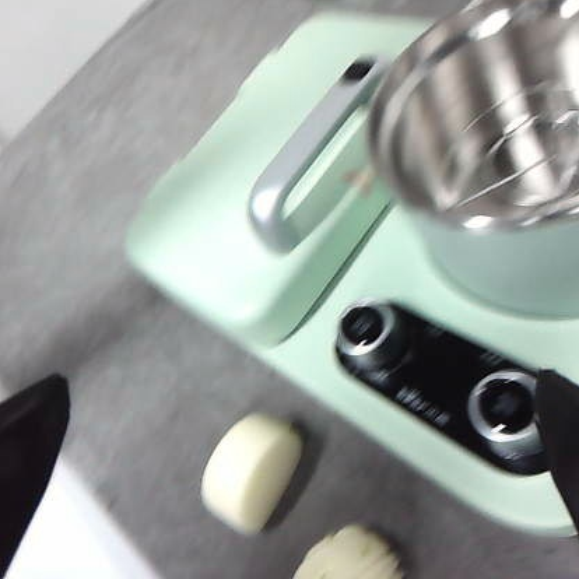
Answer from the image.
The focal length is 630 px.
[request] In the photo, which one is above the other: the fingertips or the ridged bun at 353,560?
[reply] The fingertips appear above the ridged bun at 353,560 in the photo.
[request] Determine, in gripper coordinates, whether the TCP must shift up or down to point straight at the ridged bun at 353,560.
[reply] The gripper should go down.
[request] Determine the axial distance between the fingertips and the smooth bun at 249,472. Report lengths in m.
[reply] About 0.183 m, forward only.
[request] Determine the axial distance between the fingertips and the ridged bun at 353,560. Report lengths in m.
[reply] About 0.136 m, forward only.
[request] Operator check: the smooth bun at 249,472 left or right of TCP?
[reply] The answer is left.
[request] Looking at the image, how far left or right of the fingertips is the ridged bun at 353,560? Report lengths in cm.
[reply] It comes to 2.6 cm to the right.
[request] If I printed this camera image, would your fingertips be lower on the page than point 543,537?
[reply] No.
